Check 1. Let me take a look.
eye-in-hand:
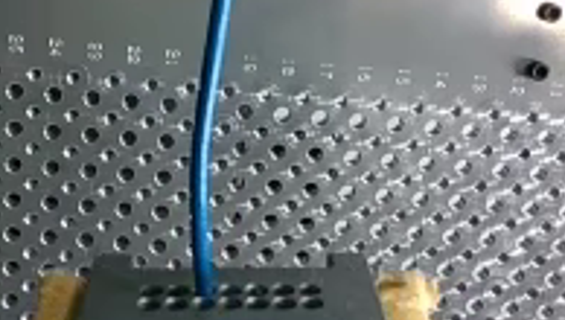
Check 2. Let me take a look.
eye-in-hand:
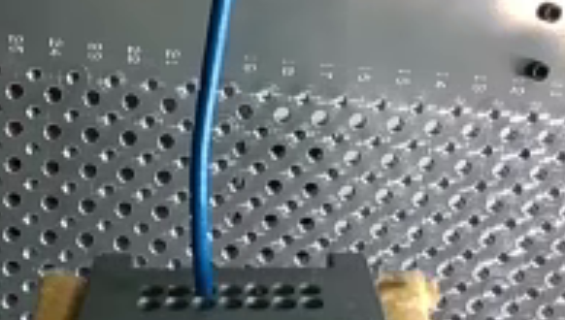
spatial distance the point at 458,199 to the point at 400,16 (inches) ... 4.2
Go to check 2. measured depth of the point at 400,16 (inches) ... 17.9
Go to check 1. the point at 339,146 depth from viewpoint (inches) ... 18.6
